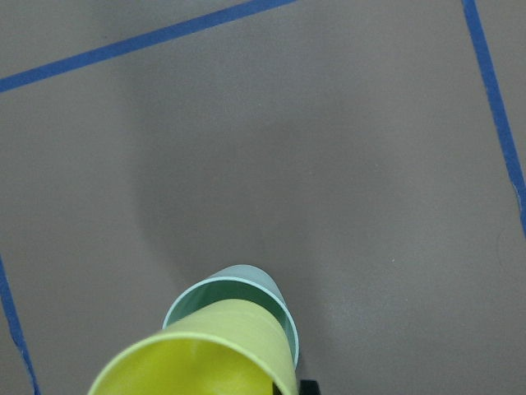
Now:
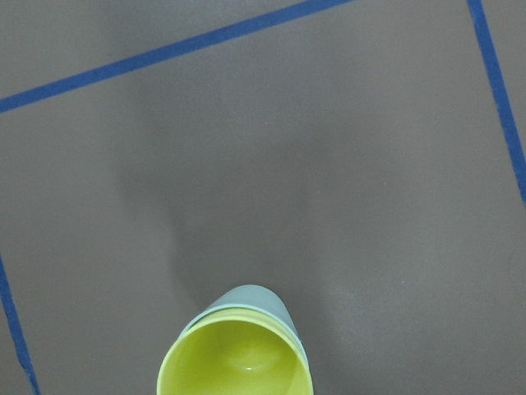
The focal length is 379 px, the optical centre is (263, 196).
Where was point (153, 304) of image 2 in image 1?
[147, 284]
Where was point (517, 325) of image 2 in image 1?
[504, 302]
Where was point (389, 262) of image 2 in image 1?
[380, 241]
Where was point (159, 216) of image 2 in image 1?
[152, 197]
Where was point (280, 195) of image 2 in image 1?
[273, 175]
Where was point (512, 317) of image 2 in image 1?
[499, 294]
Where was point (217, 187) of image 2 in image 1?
[210, 167]
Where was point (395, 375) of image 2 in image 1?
[385, 352]
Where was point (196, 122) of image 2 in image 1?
[190, 103]
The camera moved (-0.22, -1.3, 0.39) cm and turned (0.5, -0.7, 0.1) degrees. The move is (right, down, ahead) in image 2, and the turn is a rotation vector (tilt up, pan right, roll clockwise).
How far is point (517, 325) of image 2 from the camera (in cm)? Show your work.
Same point in image 1: (504, 302)
Lens distortion: small
With the camera's turn undone = (504, 302) rotated by (-0.5, 0.7, -0.1) degrees = (511, 306)
Shift in y = 306 - 325 = -19 px
Pixels from centre = 306 - 196 = 110 px
Depth = (focal length × move down - pixels from centre × move ahead) / shift = (379 × (-1.3) - 110 × 0.39) / (-19) = (-492.7 - 42.9) / (-19) = -535.6 / (-19) = 28.2 cm
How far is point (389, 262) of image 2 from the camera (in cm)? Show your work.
Same point in image 1: (380, 241)
Lens distortion: small
With the camera's turn undone = (380, 241) rotated by (-0.5, 0.7, -0.1) degrees = (385, 244)
Shift in y = 244 - 262 = -18 px
Pixels from centre = 244 - 196 = 48 px
Depth = (focal length × move down - pixels from centre × move ahead) / shift = (379 × (-1.3) - 48 × 0.39) / (-18) = (-492.7 - 18.72) / (-18) = -511.42 / (-18) = 28.4 cm
